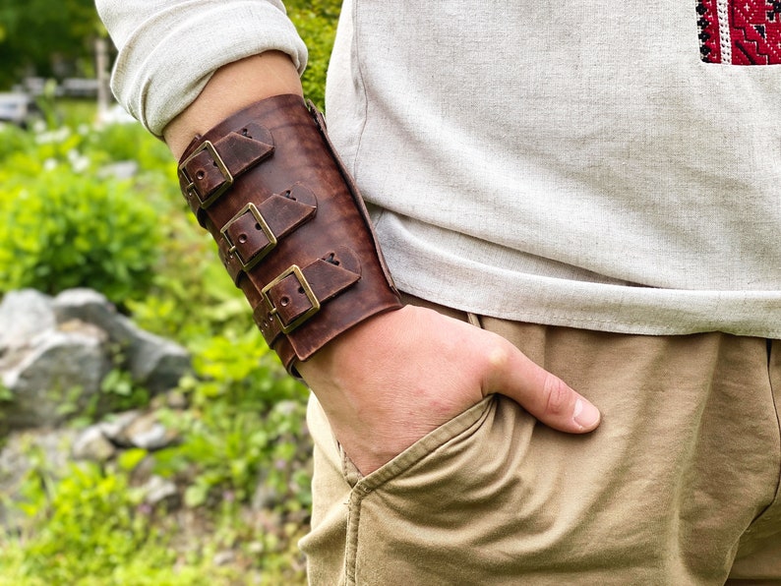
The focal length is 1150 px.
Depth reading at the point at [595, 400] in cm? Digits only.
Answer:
62.6
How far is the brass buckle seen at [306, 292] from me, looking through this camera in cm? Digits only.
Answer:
60.1
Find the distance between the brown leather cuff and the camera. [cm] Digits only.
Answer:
60.4
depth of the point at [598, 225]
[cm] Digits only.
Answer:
61.2
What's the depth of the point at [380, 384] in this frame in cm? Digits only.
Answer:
59.8
